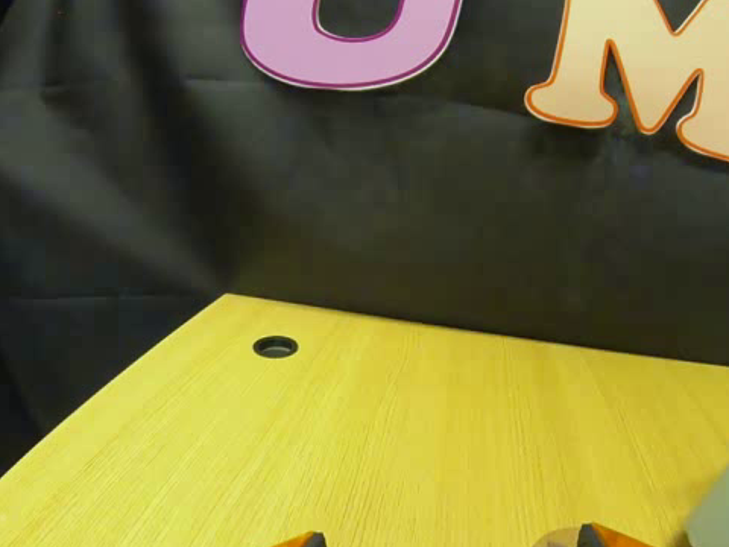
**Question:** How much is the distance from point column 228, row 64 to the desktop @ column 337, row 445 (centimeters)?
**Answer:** 49.3 cm

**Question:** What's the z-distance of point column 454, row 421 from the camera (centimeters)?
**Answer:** 43.4 cm

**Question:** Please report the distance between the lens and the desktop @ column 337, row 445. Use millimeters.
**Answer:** 386 mm

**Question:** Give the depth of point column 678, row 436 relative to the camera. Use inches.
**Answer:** 16.2 in

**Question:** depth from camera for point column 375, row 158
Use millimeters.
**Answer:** 563 mm

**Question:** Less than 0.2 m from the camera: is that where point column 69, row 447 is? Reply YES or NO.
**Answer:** NO

